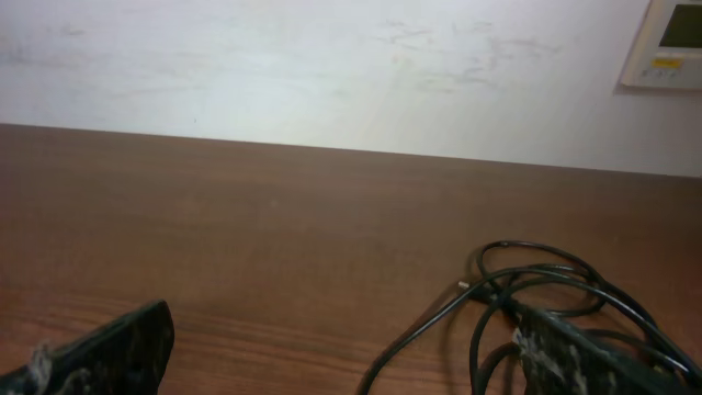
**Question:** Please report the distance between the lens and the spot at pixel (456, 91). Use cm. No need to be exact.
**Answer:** 56 cm

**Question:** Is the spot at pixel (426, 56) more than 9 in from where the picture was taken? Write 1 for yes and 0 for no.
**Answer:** 1

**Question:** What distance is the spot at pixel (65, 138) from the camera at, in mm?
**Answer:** 641 mm

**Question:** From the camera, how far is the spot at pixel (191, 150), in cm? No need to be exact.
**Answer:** 61 cm

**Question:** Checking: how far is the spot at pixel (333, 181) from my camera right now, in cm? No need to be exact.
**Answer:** 53 cm

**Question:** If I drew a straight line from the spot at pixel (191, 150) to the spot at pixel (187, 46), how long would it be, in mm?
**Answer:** 171 mm

